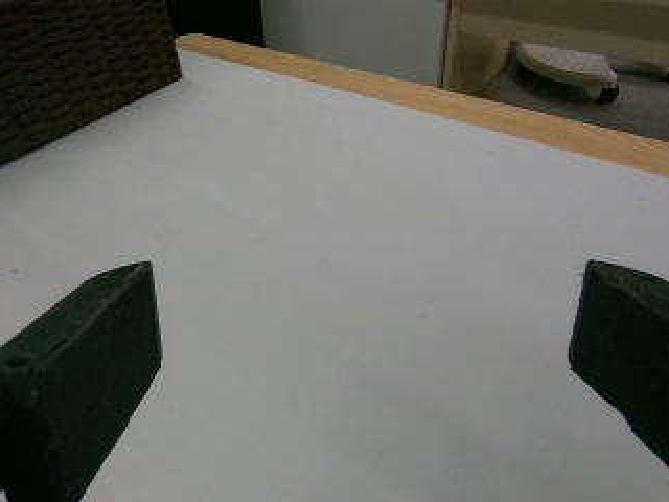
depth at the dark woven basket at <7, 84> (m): 0.39
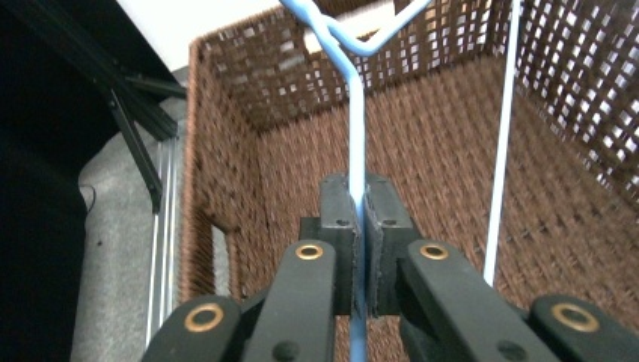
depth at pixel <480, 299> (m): 0.06
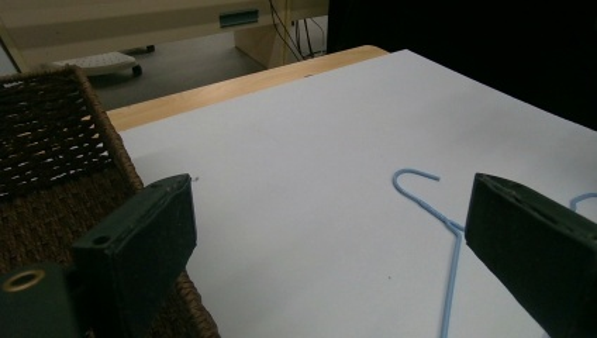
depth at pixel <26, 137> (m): 0.28
